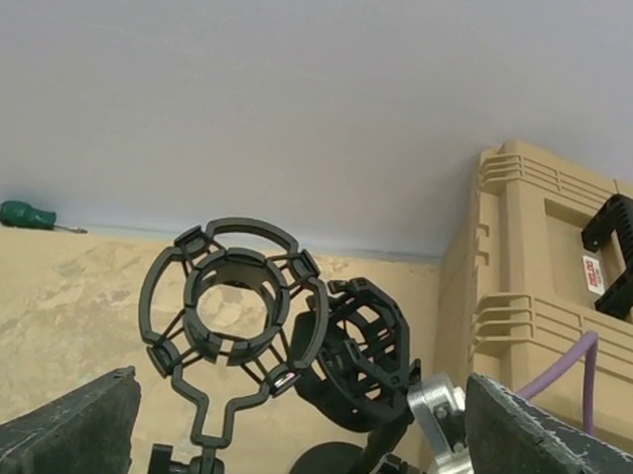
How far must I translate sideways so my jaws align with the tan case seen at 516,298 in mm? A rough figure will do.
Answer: Should be 168 mm right.
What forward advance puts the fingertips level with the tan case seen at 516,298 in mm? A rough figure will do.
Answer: Still 249 mm.
